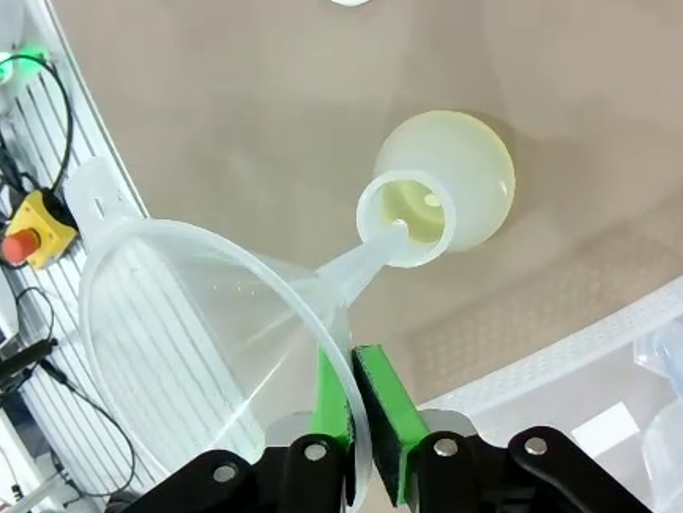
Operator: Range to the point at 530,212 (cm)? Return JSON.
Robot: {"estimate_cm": 41.0}
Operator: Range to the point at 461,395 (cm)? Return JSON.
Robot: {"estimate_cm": 44.0}
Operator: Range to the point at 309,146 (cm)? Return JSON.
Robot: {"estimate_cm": 44.9}
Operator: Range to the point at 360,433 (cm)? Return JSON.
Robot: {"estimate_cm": 12.5}
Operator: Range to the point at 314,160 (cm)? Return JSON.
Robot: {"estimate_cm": 45.1}
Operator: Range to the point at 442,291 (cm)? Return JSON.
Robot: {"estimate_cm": 44.5}
